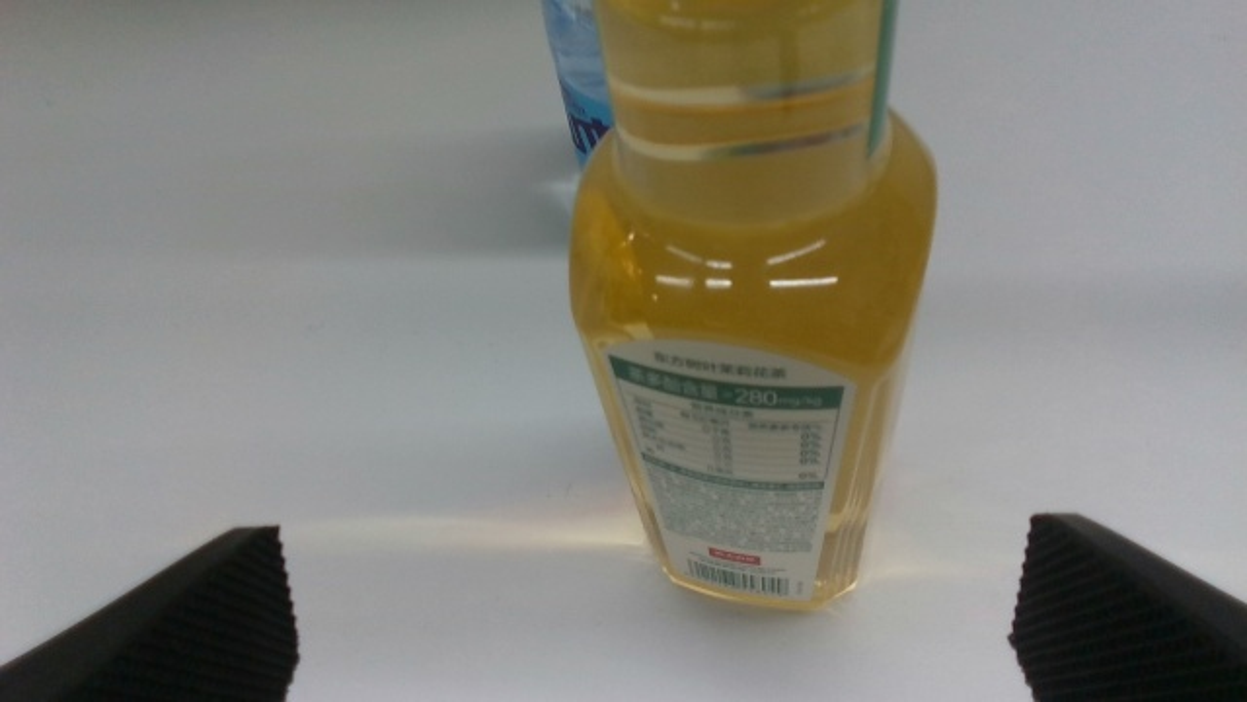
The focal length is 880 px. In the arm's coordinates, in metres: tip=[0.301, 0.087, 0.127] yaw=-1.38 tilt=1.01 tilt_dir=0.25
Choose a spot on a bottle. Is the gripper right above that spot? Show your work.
Bottle: at (755, 215)
Going straight down, the gripper lands: below the image
Offset right in the image ≈ 0.017 m
Offset up in the image ≈ 0.053 m
Image right, in the arm's axes = (cos(yaw), sin(yaw)) = (cos(-1.38), sin(-1.38)) = (0.190, -0.982)
Image up, in the arm's axes = (-sin(yaw), cos(yaw)) = (0.982, 0.190)
Move = offset right · image right + offset up · image up = 0.017 · (0.190, -0.982) + 0.053 · (0.982, 0.190) = (0.055, -0.007) m
Goal = tip + move = (0.301, 0.087) + (0.055, -0.007) = (0.356, 0.080) m
Distance to move = √(0.055² + (-0.007)²) = 0.055 m
Lined up (within 0.02 m)? 0.055 ≥ 0.02, so no
